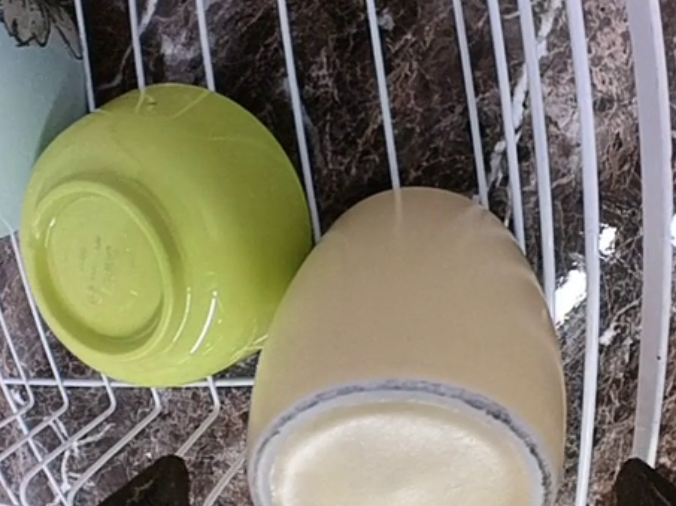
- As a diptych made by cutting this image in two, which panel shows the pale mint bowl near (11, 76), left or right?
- Left
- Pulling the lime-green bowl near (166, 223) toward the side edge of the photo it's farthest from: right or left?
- Right
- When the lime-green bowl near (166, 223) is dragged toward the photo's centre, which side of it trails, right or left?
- Left
